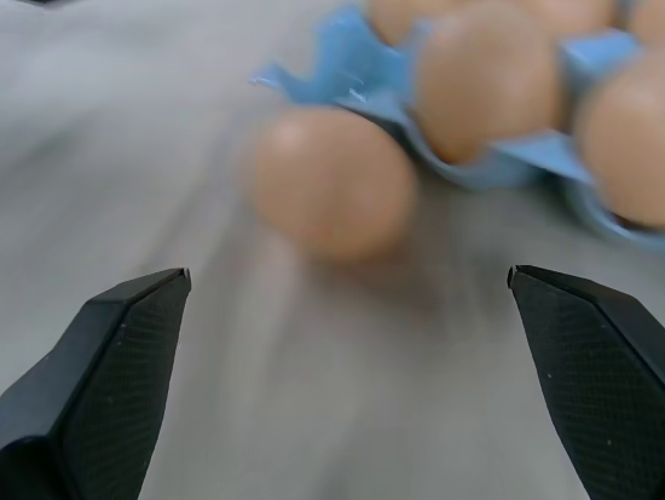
[request] How far away does pixel (88, 371) sit from the point where this was shot, in meters?
[reply] about 0.060m
[request] How far away does pixel (473, 63) sit from the point where this was shot, in meters?
[reply] about 0.129m
[request] How far away does pixel (651, 369) sit from the point where this was shot, in meters?
[reply] about 0.061m
[request] How far away does pixel (630, 427) sit from the point where this was shot, in meters?
[reply] about 0.064m
[request] How far away does pixel (616, 487) sit from the point where this was shot, in meters?
[reply] about 0.067m
[request] How far away does pixel (65, 390) sit from the point where this was shot, in meters?
[reply] about 0.058m
[request] How far from the camera would you say pixel (624, 218) is, in meters?
[reply] about 0.124m
